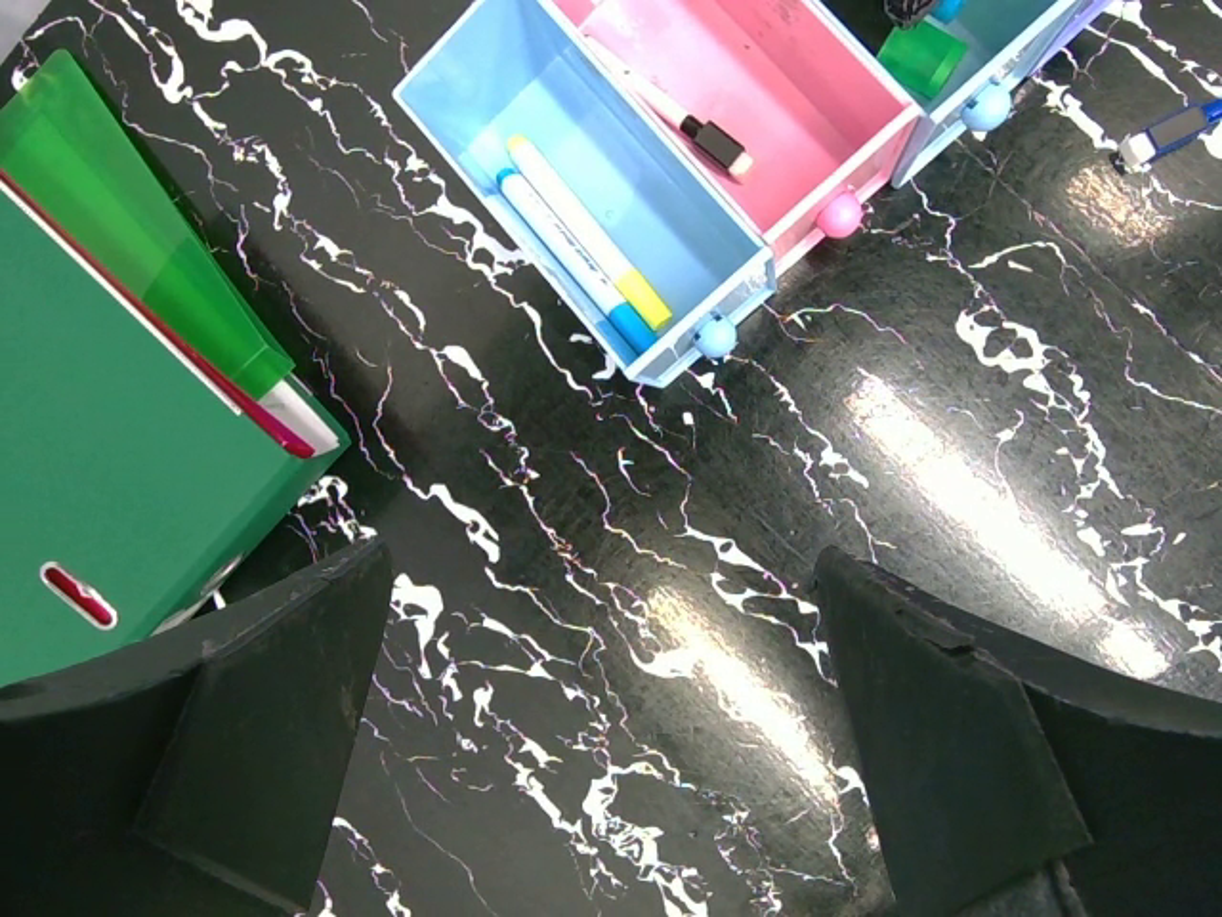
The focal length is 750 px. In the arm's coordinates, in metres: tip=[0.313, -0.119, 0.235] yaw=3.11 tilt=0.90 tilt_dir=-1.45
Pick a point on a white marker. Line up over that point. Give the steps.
White marker: at (537, 170)
Going straight down, the gripper lands at: (693, 516)
Gap right in the image ≈ -0.078 m
Gap up in the image ≈ 0.172 m
Image right, in the arm's axes = (cos(yaw), sin(yaw)) = (cos(3.11), sin(3.11)) = (-1.000, 0.032)
Image up, in the arm's axes = (-sin(yaw), cos(yaw)) = (-0.032, -1.000)
Move = gap right × image right + gap up × image up = -0.078 × (-1.000, 0.032) + 0.172 × (-0.032, -1.000) = (0.072, -0.174) m
New position = tip + move = (0.313, -0.119) + (0.072, -0.174) = (0.385, -0.293) m
Distance to move = √(0.072² + (-0.174)²) = 0.188 m
Lined up already (within 0.02 m)? 0.188 ≥ 0.02, so no
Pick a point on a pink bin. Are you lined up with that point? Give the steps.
Pink bin: at (774, 71)
Going straight down, the gripper lands at: (693, 516)
Gap right in the image ≈ 0.038 m
Gap up in the image ≈ 0.216 m
Image right, in the arm's axes = (cos(yaw), sin(yaw)) = (cos(3.11), sin(3.11)) = (-1.000, 0.032)
Image up, in the arm's axes = (-sin(yaw), cos(yaw)) = (-0.032, -1.000)
Move = gap right × image right + gap up × image up = 0.038 × (-1.000, 0.032) + 0.216 × (-0.032, -1.000) = (-0.045, -0.215) m
New position = tip + move = (0.313, -0.119) + (-0.045, -0.215) = (0.268, -0.334) m
Distance to move = √((-0.045)² + (-0.215)²) = 0.220 m
Lined up (within 0.02 m)? 0.220 ≥ 0.02, so no
